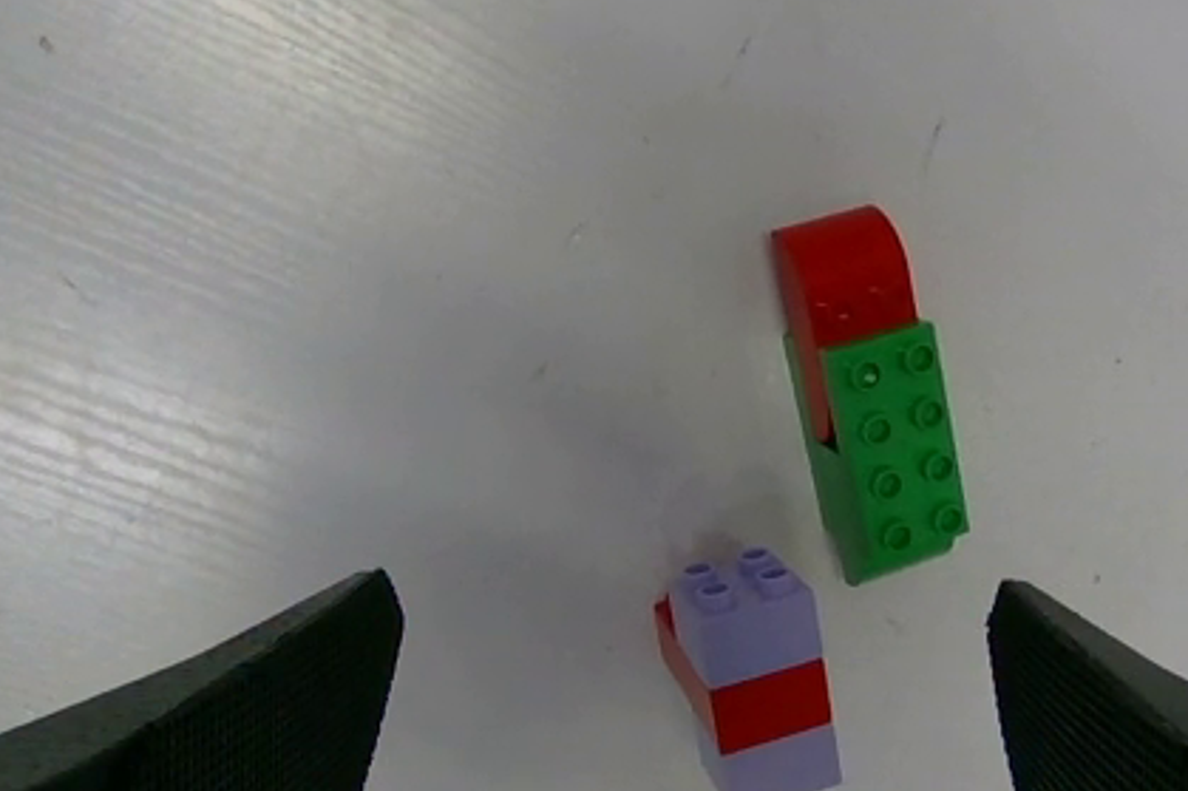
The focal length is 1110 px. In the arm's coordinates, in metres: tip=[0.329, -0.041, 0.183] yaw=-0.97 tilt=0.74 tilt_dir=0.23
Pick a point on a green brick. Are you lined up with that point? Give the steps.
Green brick: at (886, 474)
Spot straight below the gripper: (526, 403)
Error right in the picture ~ 0.094 m
Error up in the picture ~ -0.018 m
Picture right, in the arm's axes = (cos(yaw), sin(yaw)) = (cos(-0.97), sin(-0.97)) = (0.565, -0.825)
Picture up, in the arm's axes = (-sin(yaw), cos(yaw)) = (0.825, 0.565)
Move = error right * picture right + error up * picture up = 0.094 * (0.565, -0.825) + (-0.018) * (0.825, 0.565) = (0.038, -0.088) m
New position = tip + move = (0.329, -0.041) + (0.038, -0.088) = (0.367, -0.129) m
Distance to move = sqrt(0.038**2 + (-0.088)**2) = 0.096 m
Lined up (within 0.02 m)? 0.096 >= 0.02, so no
